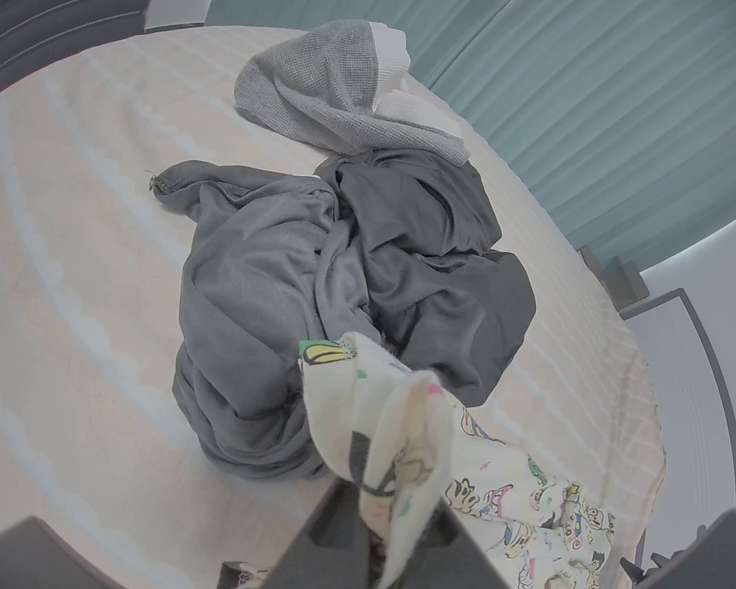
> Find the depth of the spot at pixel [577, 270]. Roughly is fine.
0.82 m.
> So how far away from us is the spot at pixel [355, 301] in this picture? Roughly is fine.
0.13 m.
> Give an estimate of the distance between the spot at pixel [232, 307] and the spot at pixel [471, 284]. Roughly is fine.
0.19 m.
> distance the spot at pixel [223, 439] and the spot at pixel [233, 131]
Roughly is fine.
0.28 m.
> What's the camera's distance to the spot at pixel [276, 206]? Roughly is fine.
0.14 m.
